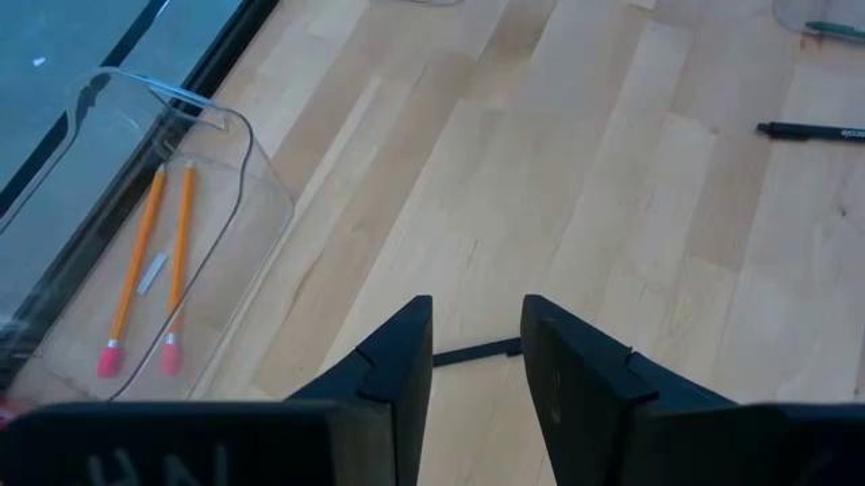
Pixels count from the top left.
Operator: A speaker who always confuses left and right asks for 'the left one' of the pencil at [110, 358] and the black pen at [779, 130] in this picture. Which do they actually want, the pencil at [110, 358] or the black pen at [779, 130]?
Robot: the black pen
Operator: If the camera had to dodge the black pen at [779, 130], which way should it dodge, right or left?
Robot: left
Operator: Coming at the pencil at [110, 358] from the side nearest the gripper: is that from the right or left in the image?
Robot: right
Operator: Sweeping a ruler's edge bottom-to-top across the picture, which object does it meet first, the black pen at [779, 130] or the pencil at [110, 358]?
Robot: the pencil
